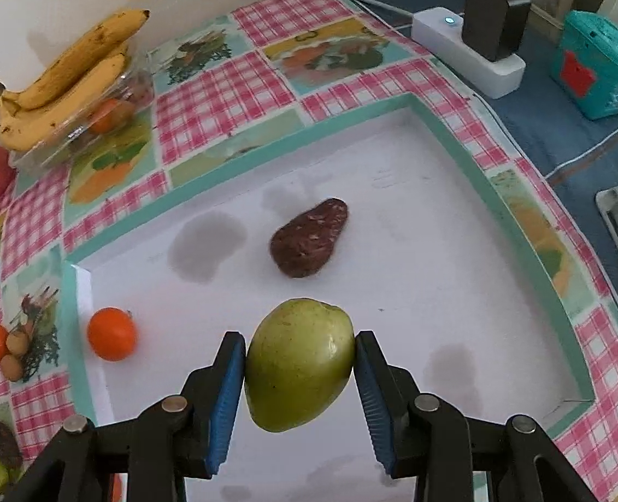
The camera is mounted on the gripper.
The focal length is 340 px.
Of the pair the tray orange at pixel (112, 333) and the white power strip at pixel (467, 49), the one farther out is the white power strip.
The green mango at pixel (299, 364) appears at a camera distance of 4 in.
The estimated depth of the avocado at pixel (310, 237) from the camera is 7 in.
